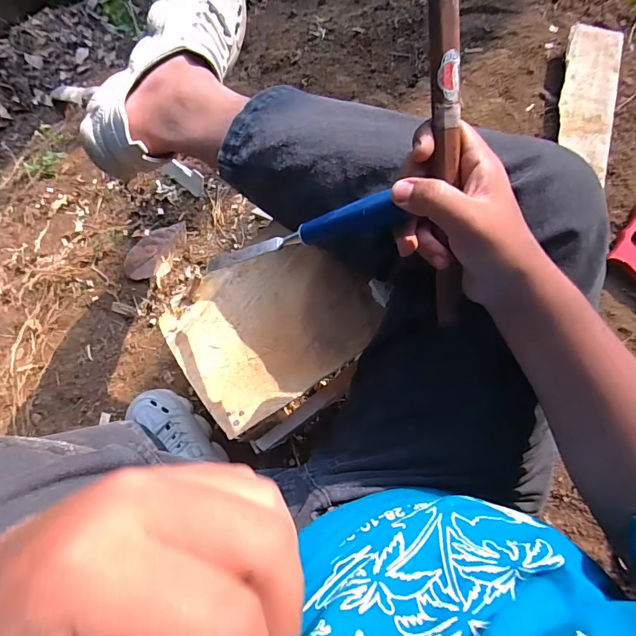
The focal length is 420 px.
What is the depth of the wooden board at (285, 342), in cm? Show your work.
Endpoints: (195, 393), (364, 280)
Physical span ≈ 21.8 cm
Span in pixels = √((364 − 195)² + (393 − 280)²) = 203 px
Distance from the camera = focal length × physical span / span in pixels = 420 × 21.8 / 203 = 45.1 cm
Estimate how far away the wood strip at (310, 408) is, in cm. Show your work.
Endpoints: (254, 450), (355, 371)
Physical span ≈ 16.5 cm
Span in pixels = √((355 − 254)² + (450 − 371)²) = 128 px
Distance from the camera = focal length × physical span / span in pixels = 420 × 16.5 / 128 = 54.1 cm
